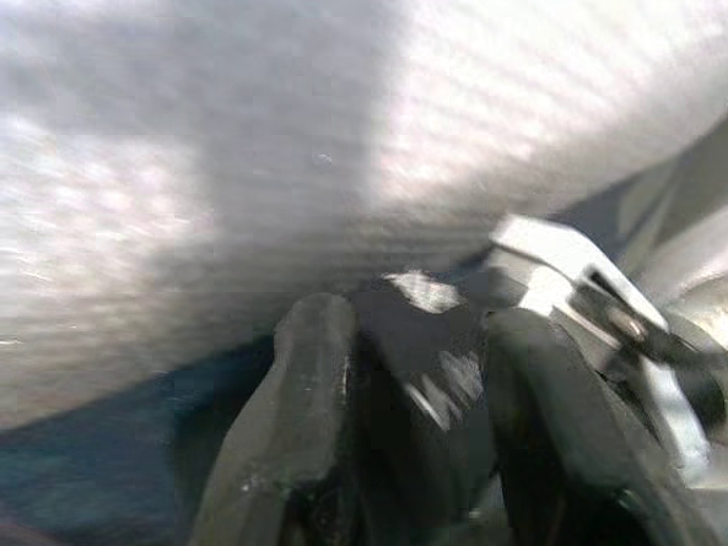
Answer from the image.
the point at [647, 113] distance to camera: 8.2 inches
the point at [59, 97] distance to camera: 3.8 inches
depth reading for the point at [560, 285]: 5.6 inches
measured distance the point at [603, 25] to the point at [424, 206]: 3.1 inches
farther target (the point at [131, 59], the point at [424, 206]): The point at [424, 206]
camera-to-point at [603, 25] distance: 5.8 inches
measured distance the point at [560, 285] to the point at [415, 450]: 2.8 inches
